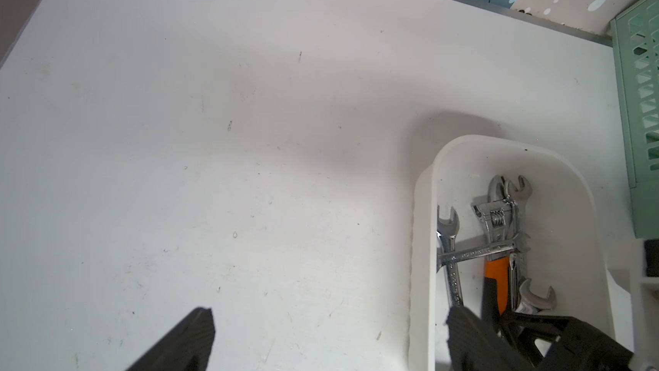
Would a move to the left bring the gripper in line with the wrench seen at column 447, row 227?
nope
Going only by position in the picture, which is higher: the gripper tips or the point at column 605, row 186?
the point at column 605, row 186
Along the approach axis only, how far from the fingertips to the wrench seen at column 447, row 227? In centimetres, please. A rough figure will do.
17 cm
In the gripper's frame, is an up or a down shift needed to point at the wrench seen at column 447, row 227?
down
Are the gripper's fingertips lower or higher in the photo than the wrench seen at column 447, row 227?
lower
